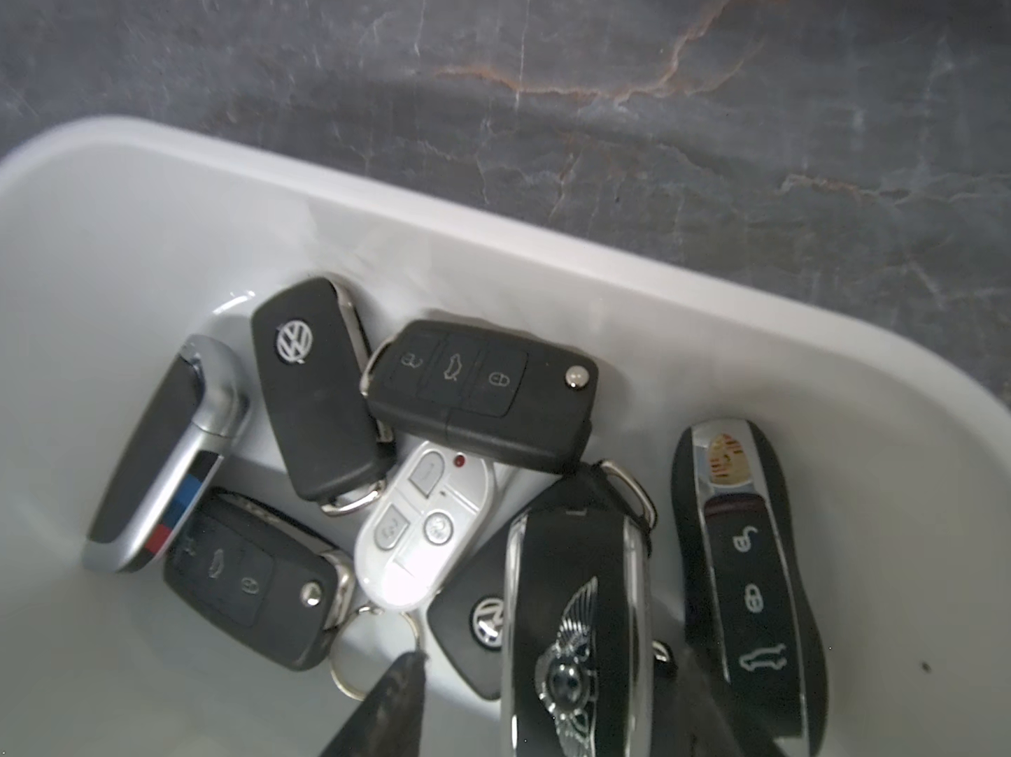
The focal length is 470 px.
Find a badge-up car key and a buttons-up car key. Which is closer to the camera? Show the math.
Badge-up car key: pixel (190, 426), depth ≈ 14.2 cm
Buttons-up car key: pixel (750, 618), depth ≈ 11.3 cm
Comparison: 11.3 < 14.2
Closer: buttons-up car key
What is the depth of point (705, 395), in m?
0.127
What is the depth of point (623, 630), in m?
0.106
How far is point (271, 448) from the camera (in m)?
0.159
